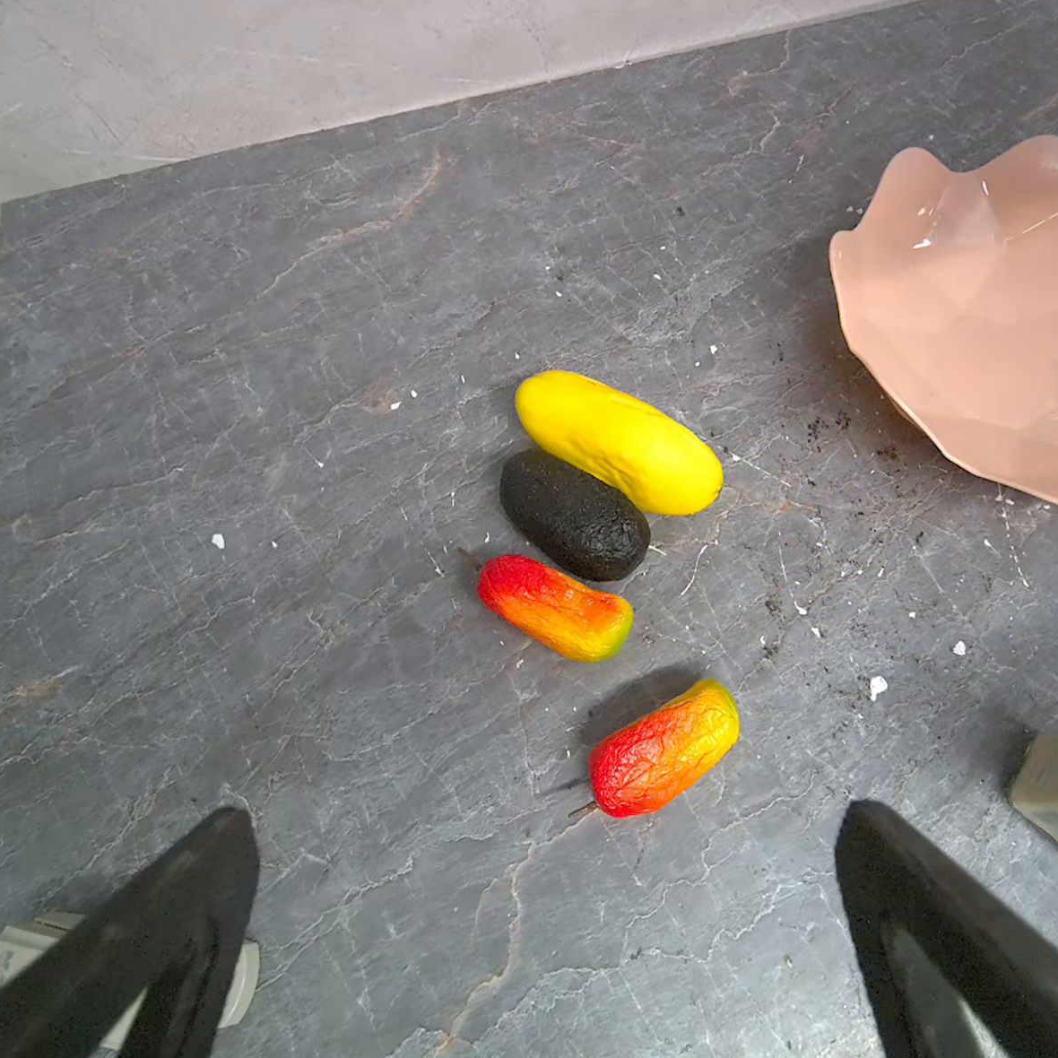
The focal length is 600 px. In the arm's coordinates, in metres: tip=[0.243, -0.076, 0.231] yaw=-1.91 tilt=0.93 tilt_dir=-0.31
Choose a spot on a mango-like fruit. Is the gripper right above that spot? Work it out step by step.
Mango-like fruit: pixel (606, 431)
Going straight down, the gripper lands at: (562, 840)
Error right in the image ≈ 0.029 m
Error up in the image ≈ 0.186 m
Image right, in the arm's axes = (cos(yaw), sin(yaw)) = (cos(-1.91), sin(-1.91)) = (-0.333, -0.943)
Image up, in the arm's axes = (-sin(yaw), cos(yaw)) = (0.943, -0.333)
Move = error right × image right + error up × image up = 0.029 × (-0.333, -0.943) + 0.186 × (0.943, -0.333) = (0.166, -0.089) m
New position = tip + move = (0.243, -0.076) + (0.166, -0.089) = (0.409, -0.165) m
Distance to move = √(0.166² + (-0.089)²) = 0.188 m
Lined up (within 0.02 m)? 0.188 ≥ 0.02, so no
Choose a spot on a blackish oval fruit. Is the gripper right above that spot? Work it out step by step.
Blackish oval fruit: pixel (576, 517)
Going straight down, the gripper lands at: (562, 840)
Error right in the image ≈ 0.011 m
Error up in the image ≈ 0.142 m
Image right, in the arm's axes = (cos(yaw), sin(yaw)) = (cos(-1.91), sin(-1.91)) = (-0.333, -0.943)
Image up, in the arm's axes = (-sin(yaw), cos(yaw)) = (0.943, -0.333)
Move = error right × image right + error up × image up = 0.011 × (-0.333, -0.943) + 0.142 × (0.943, -0.333) = (0.130, -0.058) m
New position = tip + move = (0.243, -0.076) + (0.130, -0.058) = (0.373, -0.134) m
Distance to move = √(0.130² + (-0.058)²) = 0.142 m
Lined up (within 0.02 m)? 0.142 ≥ 0.02, so no
